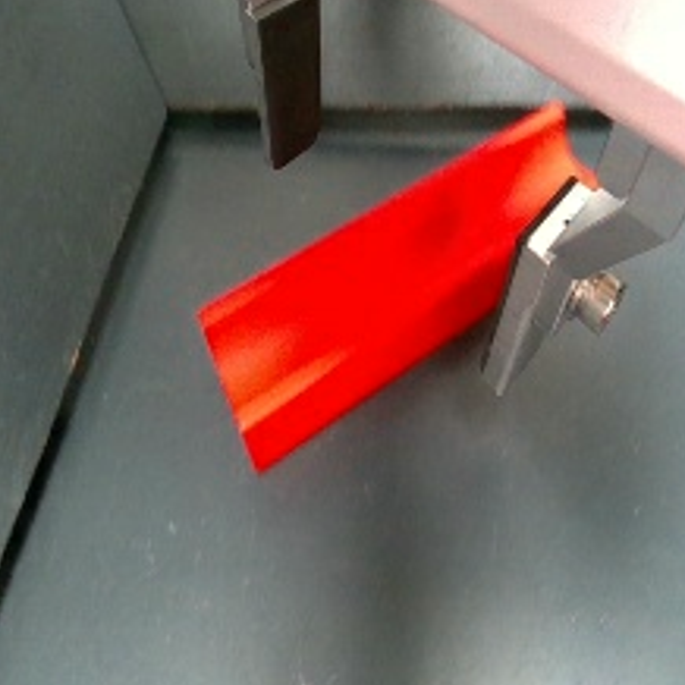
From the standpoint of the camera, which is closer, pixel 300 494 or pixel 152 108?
pixel 300 494

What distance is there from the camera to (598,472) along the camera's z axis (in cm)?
14.7

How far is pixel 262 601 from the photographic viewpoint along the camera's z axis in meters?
0.14

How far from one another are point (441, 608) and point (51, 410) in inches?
5.03

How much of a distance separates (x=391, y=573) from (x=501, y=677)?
3.4 cm

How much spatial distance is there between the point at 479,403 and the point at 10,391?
0.15m

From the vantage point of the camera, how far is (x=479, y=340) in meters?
0.17

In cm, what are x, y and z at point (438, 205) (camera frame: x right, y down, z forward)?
(3.4, -3.6, 17.4)

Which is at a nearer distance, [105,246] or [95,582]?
[95,582]

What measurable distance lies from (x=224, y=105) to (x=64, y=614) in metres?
0.17

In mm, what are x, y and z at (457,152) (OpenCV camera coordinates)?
(51, -64, 217)

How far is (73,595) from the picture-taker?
140mm

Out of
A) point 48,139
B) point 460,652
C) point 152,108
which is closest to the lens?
point 460,652

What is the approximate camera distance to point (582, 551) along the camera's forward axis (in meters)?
0.14

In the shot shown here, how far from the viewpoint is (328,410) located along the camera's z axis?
0.502 feet

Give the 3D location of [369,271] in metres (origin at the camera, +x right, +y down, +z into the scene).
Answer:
(0.009, -0.018, 0.163)

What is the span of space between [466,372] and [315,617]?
0.08m

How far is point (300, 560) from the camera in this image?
0.462 feet

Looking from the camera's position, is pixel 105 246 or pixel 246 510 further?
pixel 105 246

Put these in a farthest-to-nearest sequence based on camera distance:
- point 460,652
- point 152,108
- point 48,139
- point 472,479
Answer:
point 152,108
point 48,139
point 472,479
point 460,652

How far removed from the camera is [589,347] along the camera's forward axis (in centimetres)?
16.7

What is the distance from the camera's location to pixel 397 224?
169 mm

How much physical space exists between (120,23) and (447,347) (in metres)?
0.18
